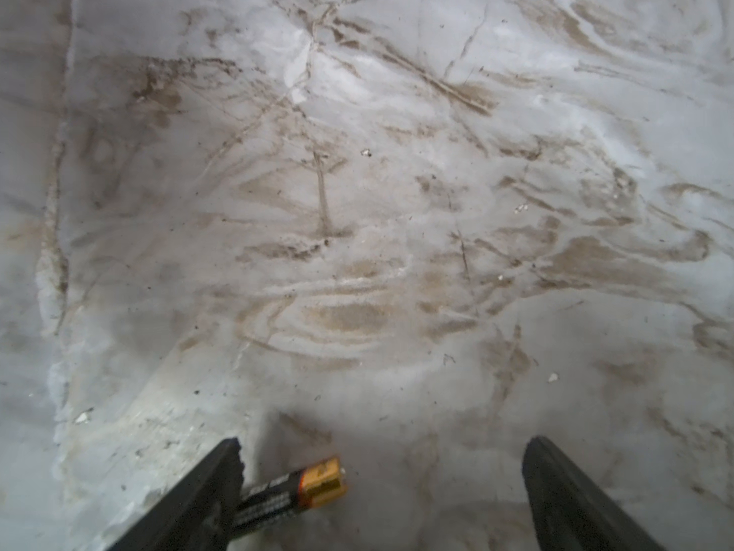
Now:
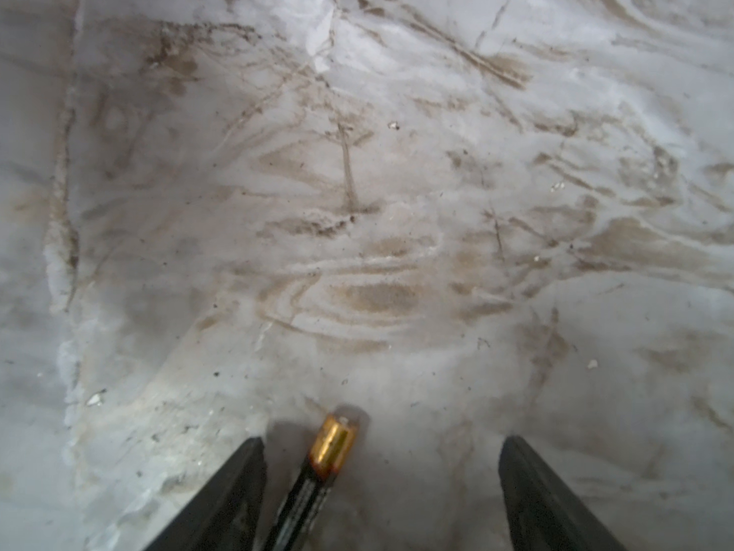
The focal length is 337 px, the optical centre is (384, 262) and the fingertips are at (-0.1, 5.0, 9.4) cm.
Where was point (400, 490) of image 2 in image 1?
[369, 500]
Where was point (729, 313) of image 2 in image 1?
[684, 327]
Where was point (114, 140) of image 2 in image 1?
[102, 171]
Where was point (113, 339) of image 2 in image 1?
[100, 361]
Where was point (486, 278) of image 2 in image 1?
[452, 297]
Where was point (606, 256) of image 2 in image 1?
[567, 274]
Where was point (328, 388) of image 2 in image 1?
[302, 404]
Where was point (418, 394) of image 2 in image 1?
[387, 409]
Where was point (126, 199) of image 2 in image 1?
[113, 227]
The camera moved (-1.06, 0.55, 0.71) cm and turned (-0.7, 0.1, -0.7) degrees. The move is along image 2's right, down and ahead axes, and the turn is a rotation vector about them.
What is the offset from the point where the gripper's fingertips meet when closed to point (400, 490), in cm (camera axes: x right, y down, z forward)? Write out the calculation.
Match in image 1: (369, 500)
Lens distortion: small
Without the rotation = (369, 500) rotated by (0.7, -0.1, 0.7) degrees = (366, 494)
Parallax in x = 366 - 400 = -34 px
Pixels from centre = 366 - 384 = -18 px
Depth = (focal length × move right - pixels from centre × move ahead) / parallax = (337 × (-1.06) - (-18) × 0.71) / (-34) = (-357.22 - (-12.78)) / (-34) = -344.44 / (-34) = 10.1 cm
Right of the camera ≈ 0.5 cm
Down from the camera ≈ 6.4 cm
Offset = (right, down, depth) - fingertips = (0.5, 6.4, 10.1) - (-0.1, 5.0, 9.4) = (0.6, 1.4, 0.7) cm
Would closing now pinch that exact spot? maybe
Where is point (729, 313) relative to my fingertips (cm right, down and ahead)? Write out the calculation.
Match in image 1: (684, 327)
Lens distortion: small
Without the rotation = (684, 327) rotated by (0.7, -0.1, 0.7) degrees = (681, 326)
Parallax in x = 681 - 729 = -48 px
Pixels from centre = 681 - 384 = 297 px
Depth = (focal length × move right - pixels from centre × move ahead) / parallax = (337 × (-1.06) - 297 × 0.71) / (-48) = (-357.22 - 210.87) / (-48) = -568.09 / (-48) = 11.8 cm
Right of the camera = (x - centre x) × depth / focal length = (729 - 384) × 11.8 / 337 = 12.1 cm
Down from the camera = (y - centre y) × depth / focal length = (313 - 262) × 11.8 / 337 = 1.8 cm
Offset = (right, down, depth) - fingertips = (12.1, 1.8, 11.8) - (-0.1, 5.0, 9.4) = (12.2, -3.2, 2.4) cm
Would closing now pinch that exact spot? no
